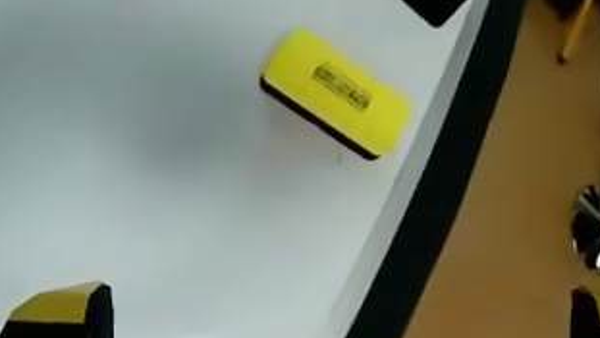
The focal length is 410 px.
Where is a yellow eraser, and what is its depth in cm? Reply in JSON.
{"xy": [307, 78], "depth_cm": 29.2}
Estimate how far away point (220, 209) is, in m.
0.262
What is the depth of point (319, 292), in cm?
26.3
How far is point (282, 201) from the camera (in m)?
0.279
